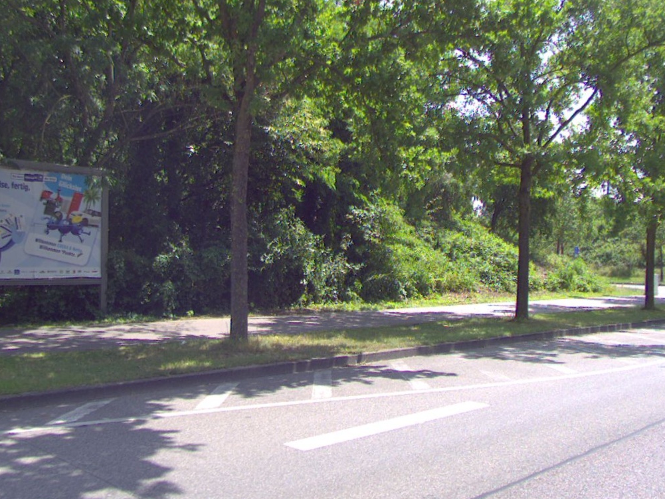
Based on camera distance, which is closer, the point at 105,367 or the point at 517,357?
the point at 105,367

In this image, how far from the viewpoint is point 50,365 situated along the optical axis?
27.7 feet

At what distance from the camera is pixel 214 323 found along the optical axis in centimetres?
1471

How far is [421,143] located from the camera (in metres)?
15.2

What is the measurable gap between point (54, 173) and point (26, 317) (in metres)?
3.39

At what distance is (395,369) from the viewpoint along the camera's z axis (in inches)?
396

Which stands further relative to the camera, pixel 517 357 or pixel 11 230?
pixel 11 230

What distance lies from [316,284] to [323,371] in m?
11.3

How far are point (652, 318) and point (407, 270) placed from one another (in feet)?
24.6

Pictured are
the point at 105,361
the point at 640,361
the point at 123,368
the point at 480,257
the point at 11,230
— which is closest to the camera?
the point at 123,368

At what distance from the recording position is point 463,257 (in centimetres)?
3003

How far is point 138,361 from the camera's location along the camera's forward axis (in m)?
9.01

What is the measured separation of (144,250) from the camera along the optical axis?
63.5 feet

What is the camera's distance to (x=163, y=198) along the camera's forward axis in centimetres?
2399

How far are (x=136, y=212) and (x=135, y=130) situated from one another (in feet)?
12.6

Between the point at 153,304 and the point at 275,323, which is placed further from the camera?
the point at 153,304

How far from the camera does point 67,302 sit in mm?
16251

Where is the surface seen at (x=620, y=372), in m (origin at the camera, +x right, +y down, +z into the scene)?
(4.16, 1.75, 10.40)

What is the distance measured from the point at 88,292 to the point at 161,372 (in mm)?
8787

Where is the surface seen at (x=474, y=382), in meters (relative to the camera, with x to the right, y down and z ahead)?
(1.83, 1.69, 9.06)

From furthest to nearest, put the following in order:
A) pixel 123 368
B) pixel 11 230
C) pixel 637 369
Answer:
pixel 11 230, pixel 637 369, pixel 123 368

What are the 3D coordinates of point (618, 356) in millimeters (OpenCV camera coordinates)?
(4912, 1802, 12328)

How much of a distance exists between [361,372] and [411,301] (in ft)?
44.9
